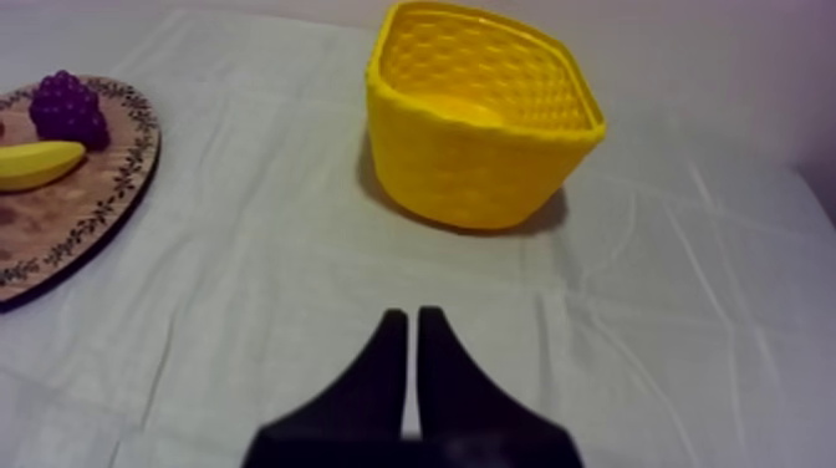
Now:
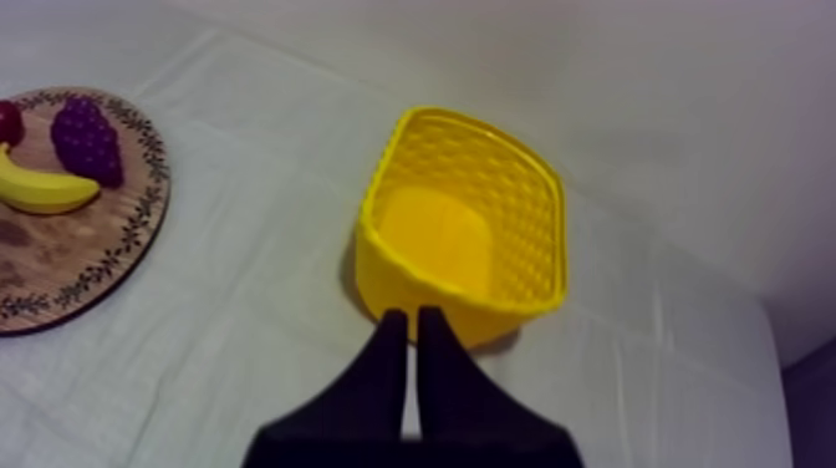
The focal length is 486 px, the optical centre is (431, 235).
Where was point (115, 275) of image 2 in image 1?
[109, 221]
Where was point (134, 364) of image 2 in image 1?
[141, 307]
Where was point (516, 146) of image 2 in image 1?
[511, 26]
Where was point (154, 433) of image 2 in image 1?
[172, 378]
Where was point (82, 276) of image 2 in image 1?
[74, 232]
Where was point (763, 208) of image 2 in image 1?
[767, 66]
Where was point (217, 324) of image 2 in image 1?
[231, 248]
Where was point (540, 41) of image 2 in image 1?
out of view
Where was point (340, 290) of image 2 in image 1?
[360, 193]
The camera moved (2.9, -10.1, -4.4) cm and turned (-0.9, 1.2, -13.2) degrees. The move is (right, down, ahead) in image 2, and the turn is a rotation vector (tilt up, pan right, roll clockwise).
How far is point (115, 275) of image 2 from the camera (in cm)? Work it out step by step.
Same point in image 1: (109, 221)
Lens distortion: too large to triangulate
Depth by eye ≈ 33.4 cm
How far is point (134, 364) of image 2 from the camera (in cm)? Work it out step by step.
Same point in image 1: (141, 307)
Lens distortion: too large to triangulate
Depth by eye ≈ 31.2 cm
